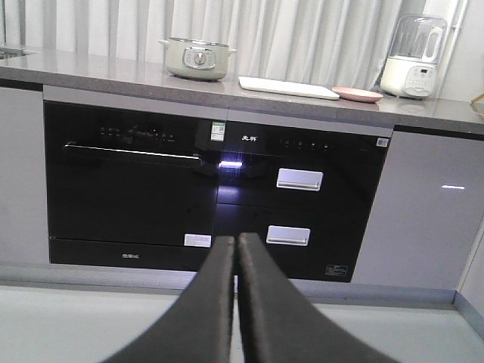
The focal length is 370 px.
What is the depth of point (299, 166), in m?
1.335
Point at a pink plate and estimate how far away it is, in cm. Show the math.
Location: (358, 97)
Edges: (333, 90), (380, 98)
Size in pixels = sqrt((380 - 333)**2 + (98 - 90)**2) = 48 px
Physical size ~ 17.5 cm
Depth = focal length * physical size / size in pixels = 370 * 17.5 / 48 = 134.9 cm
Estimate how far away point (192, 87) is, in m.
1.256
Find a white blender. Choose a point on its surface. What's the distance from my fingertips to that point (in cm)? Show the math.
Where the fingertips would meet: pixel (234, 259), depth ~ 12.0 cm
White blender: pixel (409, 76), depth ~ 165.9 cm
Forward = object depth - fingertip depth = 165.9 - 12.0 = 153.9 cm
Right of the fingertips ~ 77.2 cm
Down from the fingertips ~ -42.6 cm
Total distance = sqrt(forward**2 + right**2 + down**2) = sqrt(153.9**2 + 77.2**2 + (-42.6)**2) = 177.4 cm
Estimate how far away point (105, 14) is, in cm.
169.4
